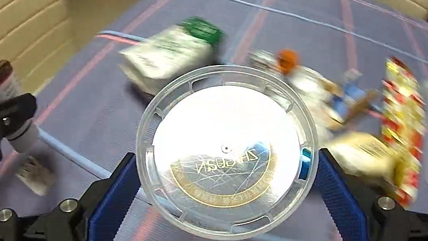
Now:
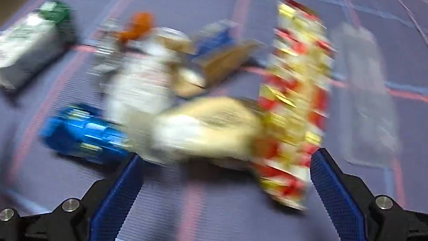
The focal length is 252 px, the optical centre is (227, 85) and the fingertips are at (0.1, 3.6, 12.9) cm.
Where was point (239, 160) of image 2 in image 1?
[385, 180]
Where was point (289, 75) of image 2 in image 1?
[397, 119]
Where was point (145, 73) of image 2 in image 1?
[313, 109]
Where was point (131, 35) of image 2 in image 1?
[282, 69]
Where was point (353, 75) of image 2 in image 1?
out of view
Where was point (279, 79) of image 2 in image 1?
[392, 122]
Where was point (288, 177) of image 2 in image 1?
[403, 193]
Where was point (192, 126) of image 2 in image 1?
[360, 154]
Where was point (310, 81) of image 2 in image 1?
[408, 125]
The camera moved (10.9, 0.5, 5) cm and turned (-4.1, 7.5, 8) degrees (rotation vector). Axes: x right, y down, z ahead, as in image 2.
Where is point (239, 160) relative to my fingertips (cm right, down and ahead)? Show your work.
Same point in image 1: (385, 180)
Lens distortion: too large to triangulate
Estimated depth: about 14.7 cm
Right of the camera = (x - centre x) * depth / focal length = (239 - 227) * 14.7 / 252 = 0.7 cm
Down from the camera = (y - centre y) * depth / focal length = (160 - 85) * 14.7 / 252 = 4.4 cm
From the fingertips = (right, down, depth) - fingertips = (0.7, 4.4, 14.7) - (0.1, 3.6, 12.9) = (0.6, 0.8, 1.8) cm
Between the fingers? no
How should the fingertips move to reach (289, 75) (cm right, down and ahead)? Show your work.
Same point in image 1: (397, 119)
Lens distortion: too large to triangulate
Estimated depth: about 20.1 cm
Right of the camera: about 5.1 cm
Down from the camera: about -0.9 cm
From the fingertips = (right, down, depth) - fingertips = (5.1, -0.9, 20.1) - (0.1, 3.6, 12.9) = (5.0, -4.5, 7.2) cm
Between the fingers? no
